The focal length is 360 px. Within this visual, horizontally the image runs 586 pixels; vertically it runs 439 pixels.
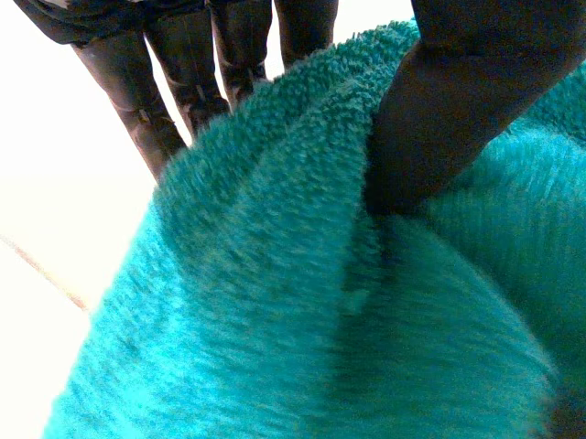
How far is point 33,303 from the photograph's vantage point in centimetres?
36.8

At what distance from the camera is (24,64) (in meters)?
0.41

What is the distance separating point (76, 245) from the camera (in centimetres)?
42.1

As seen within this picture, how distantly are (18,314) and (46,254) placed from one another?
0.287 ft

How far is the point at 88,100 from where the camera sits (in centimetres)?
42.1

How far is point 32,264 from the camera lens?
40.4 centimetres

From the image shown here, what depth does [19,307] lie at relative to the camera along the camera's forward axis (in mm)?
354

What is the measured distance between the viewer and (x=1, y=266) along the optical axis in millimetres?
370

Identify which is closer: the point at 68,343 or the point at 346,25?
the point at 68,343

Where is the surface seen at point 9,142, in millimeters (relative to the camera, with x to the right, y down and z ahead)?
(-326, -93, 409)

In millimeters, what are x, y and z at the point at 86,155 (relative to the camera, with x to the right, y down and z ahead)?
(-245, -80, 421)

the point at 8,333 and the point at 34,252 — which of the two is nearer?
the point at 8,333

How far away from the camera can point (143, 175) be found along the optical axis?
432mm

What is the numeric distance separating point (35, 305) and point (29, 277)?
38 mm

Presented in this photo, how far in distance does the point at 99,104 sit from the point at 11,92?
0.311 feet

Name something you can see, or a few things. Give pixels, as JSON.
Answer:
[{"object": "teal towel", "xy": [276, 303]}]

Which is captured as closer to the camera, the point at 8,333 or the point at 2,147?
the point at 8,333

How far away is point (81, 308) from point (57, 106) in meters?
0.24
